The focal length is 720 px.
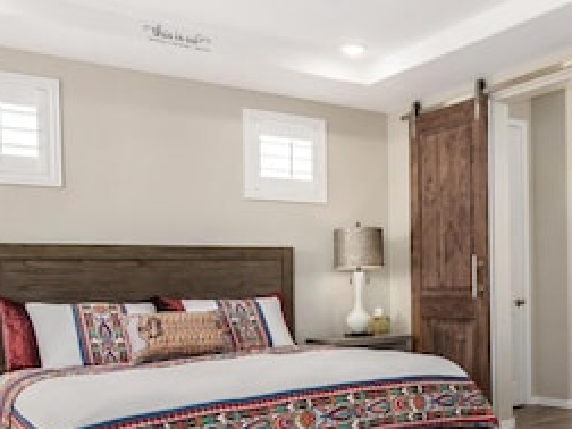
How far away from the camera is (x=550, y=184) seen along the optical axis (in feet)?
19.7

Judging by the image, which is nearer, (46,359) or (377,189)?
(46,359)

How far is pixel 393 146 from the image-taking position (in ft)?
19.8

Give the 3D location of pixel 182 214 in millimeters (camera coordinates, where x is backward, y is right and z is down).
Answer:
(-5251, -668, 15)

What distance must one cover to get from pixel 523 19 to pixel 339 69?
5.39 ft

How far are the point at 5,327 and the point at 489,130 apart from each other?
3245 millimetres

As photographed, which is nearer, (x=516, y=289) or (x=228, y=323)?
(x=228, y=323)

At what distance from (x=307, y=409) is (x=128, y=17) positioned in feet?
9.00

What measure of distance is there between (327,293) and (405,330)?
708 mm

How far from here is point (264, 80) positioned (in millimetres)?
5338

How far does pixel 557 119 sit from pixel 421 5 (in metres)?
2.35

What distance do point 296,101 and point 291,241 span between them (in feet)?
3.57

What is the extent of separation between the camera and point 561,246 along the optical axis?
19.2ft

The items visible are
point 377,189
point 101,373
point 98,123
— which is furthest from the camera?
point 377,189

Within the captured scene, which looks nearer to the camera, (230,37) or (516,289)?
(230,37)

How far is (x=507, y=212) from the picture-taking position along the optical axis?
4.97 metres

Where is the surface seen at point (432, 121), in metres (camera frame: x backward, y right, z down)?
(-5.50, 1.13, -0.72)

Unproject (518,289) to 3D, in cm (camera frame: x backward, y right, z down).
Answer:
(-598, 202, 64)

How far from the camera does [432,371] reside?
343 cm

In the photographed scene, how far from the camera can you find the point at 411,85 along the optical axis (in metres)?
5.32

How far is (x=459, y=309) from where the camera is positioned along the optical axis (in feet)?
16.6

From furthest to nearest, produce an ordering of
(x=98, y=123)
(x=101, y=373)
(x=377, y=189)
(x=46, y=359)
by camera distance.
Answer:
(x=377, y=189) → (x=98, y=123) → (x=46, y=359) → (x=101, y=373)

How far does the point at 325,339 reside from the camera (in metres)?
5.32
